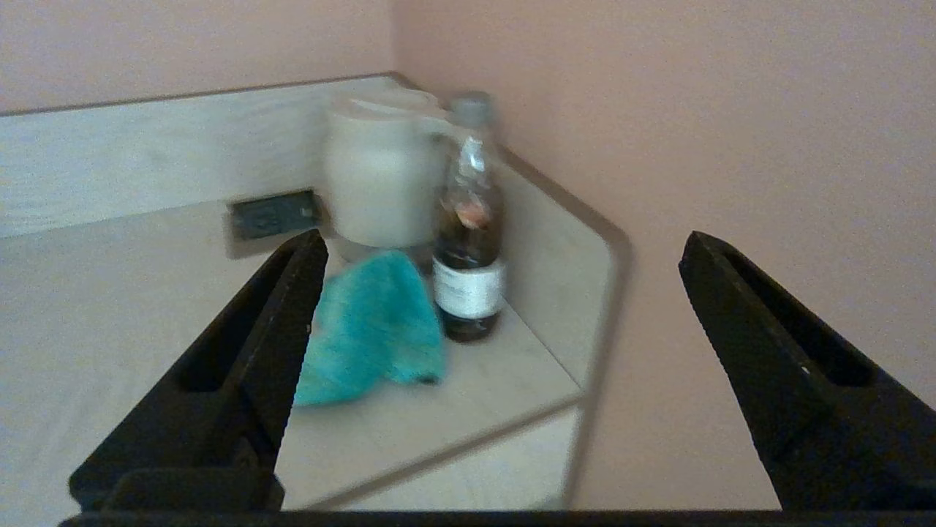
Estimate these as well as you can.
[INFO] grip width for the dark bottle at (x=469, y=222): 5cm
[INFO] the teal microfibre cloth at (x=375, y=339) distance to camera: 41cm
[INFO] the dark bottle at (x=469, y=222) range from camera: 38cm
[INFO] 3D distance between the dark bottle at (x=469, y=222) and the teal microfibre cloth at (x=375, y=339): 13cm
